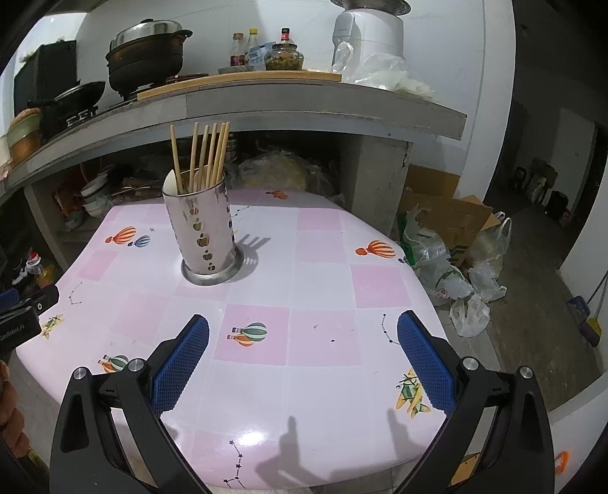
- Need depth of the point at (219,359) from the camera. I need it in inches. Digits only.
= 10.7
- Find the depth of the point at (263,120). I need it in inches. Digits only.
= 16.9
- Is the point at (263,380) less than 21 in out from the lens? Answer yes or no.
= Yes
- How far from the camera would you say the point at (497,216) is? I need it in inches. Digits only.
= 34.9
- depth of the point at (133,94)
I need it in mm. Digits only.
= 480
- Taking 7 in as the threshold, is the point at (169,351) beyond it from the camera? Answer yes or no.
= No
